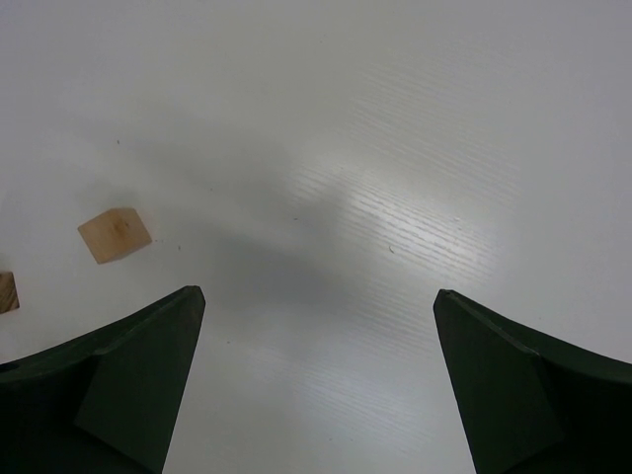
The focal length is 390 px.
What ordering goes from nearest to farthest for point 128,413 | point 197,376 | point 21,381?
point 21,381
point 128,413
point 197,376

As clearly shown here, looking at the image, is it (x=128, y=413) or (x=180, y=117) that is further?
(x=180, y=117)

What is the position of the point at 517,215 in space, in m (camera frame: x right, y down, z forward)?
(0.145, -0.019, 0.288)

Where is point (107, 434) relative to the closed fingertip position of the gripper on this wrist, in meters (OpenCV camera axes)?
(-0.044, 0.020, -0.065)

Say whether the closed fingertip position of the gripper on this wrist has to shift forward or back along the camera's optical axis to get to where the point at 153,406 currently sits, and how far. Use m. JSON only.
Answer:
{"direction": "back", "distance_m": 0.042}

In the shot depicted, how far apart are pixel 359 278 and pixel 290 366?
87mm

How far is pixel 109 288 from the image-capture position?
0.973ft

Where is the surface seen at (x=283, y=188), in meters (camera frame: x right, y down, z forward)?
(-0.029, -0.040, 0.288)

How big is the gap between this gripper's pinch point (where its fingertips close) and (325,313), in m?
0.151

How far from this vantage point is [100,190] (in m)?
0.290

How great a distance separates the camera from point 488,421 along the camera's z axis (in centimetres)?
10.2

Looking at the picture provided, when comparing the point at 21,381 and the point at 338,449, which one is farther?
the point at 338,449

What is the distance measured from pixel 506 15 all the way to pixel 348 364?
281 mm

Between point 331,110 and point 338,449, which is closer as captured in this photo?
point 331,110

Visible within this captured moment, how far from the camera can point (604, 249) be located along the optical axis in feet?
0.949

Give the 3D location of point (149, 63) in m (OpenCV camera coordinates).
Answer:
(-0.127, -0.130, 0.281)

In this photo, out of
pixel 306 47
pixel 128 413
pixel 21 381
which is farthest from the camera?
pixel 306 47

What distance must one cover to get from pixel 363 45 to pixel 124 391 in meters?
0.268

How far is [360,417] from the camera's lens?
11.95 inches

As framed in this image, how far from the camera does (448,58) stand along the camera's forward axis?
278mm

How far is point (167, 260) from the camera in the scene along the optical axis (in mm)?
294

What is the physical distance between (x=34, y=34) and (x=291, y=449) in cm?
36.8

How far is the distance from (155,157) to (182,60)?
7.3cm

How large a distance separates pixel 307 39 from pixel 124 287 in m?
0.230

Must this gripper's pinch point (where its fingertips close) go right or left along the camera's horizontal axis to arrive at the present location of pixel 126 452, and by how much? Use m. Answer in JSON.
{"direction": "left", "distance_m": 0.044}

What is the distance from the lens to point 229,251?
293mm

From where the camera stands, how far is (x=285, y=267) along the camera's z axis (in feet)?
0.962
